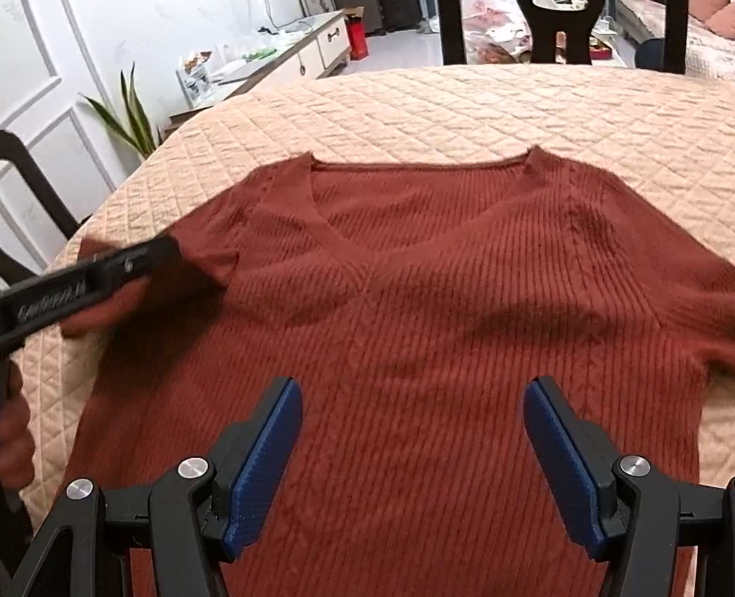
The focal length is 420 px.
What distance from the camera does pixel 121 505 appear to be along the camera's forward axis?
68 mm

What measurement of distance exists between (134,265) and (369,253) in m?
0.130

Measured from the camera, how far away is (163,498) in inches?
2.64

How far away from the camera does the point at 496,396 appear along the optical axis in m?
0.166

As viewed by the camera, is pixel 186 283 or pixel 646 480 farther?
pixel 186 283

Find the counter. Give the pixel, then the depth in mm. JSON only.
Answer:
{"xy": [550, 114], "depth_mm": 322}

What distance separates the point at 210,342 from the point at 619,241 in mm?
239

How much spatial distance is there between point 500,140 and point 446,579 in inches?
12.09

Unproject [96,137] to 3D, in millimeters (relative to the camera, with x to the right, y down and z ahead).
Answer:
(-1074, -599, 1274)

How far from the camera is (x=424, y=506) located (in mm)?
145

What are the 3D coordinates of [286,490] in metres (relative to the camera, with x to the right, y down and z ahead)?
(-0.036, 0.082, 0.162)

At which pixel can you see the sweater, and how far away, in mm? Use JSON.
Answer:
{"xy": [448, 310], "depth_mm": 197}

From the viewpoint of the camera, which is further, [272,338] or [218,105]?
[218,105]

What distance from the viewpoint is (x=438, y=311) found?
0.199 m

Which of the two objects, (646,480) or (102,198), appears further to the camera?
(102,198)

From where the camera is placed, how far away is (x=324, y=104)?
431 mm

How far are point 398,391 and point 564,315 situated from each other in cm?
8.4

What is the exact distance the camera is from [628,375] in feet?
0.495

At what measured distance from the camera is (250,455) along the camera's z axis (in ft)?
0.272
